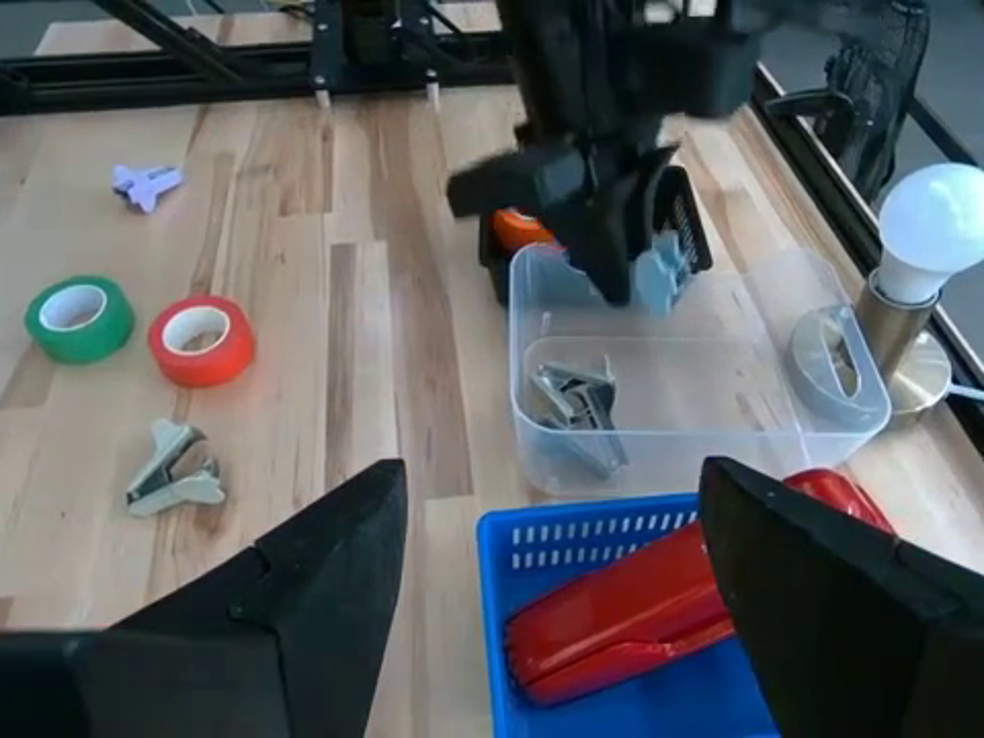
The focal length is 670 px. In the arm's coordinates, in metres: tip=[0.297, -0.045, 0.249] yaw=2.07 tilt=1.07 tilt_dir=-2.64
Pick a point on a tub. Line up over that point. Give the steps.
Tub: at (693, 378)
Going straight down, the gripper lands: below the picture
Gap right in the picture: about 0.118 m
Gap up in the picture: about 0.232 m
Picture right, in the arm's axes = (cos(yaw), sin(yaw)) = (cos(2.07), sin(2.07)) = (-0.479, 0.878)
Picture up, in the arm's axes = (-sin(yaw), cos(yaw)) = (-0.878, -0.479)
Move = gap right * picture right + gap up * picture up = 0.118 * (-0.479, 0.878) + 0.232 * (-0.878, -0.479) = (-0.260, -0.008) m
New position = tip + move = (0.297, -0.045) + (-0.260, -0.008) = (0.037, -0.053) m
Length of the move = sqrt((-0.260)^2 + (-0.008)^2) = 0.260 m
Lined up before moving (within 0.02 m)? 0.260 >= 0.02, so no
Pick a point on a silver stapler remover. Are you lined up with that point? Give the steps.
Silver stapler remover: at (575, 396)
Going straight down, the gripper lands: below the picture
Gap right in the picture: about 0.033 m
Gap up in the picture: about 0.197 m
Picture right, in the arm's axes = (cos(yaw), sin(yaw)) = (cos(2.07), sin(2.07)) = (-0.479, 0.878)
Picture up, in the arm's axes = (-sin(yaw), cos(yaw)) = (-0.878, -0.479)
Move = gap right * picture right + gap up * picture up = 0.033 * (-0.479, 0.878) + 0.197 * (-0.878, -0.479) = (-0.189, -0.065) m
New position = tip + move = (0.297, -0.045) + (-0.189, -0.065) = (0.108, -0.110) m
Length of the move = sqrt((-0.189)^2 + (-0.065)^2) = 0.200 m
Lined up (within 0.02 m)? 0.200 >= 0.02, so no
